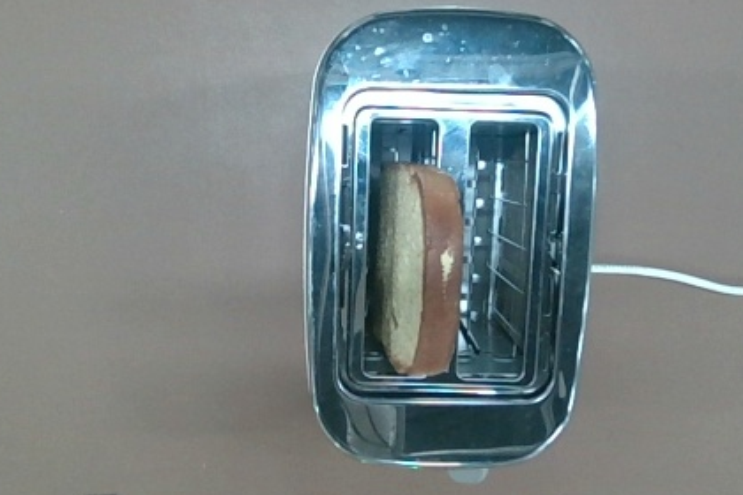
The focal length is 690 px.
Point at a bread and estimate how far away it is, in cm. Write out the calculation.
Location: (414, 319)
Opposite edges: (412, 376), (423, 167)
Span in pixels = √((423 - 412)² + (376 - 167)²) = 209 px
Physical span ≈ 10.0 cm
Distance from the camera = focal length × physical span / span in pixels = 690 × 10.0 / 209 = 33.0 cm
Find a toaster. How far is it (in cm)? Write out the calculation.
Location: (482, 96)
Opposite edges: (437, 465), (458, 9)
Span in pixels = √((458 - 437)² + (465 - 9)²) = 456 px
Physical span ≈ 24.5 cm
Distance from the camera = focal length × physical span / span in pixels = 690 × 24.5 / 456 = 37.1 cm
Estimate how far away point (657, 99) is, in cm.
53.3
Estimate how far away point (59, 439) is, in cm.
56.9
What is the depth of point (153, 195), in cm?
54.0
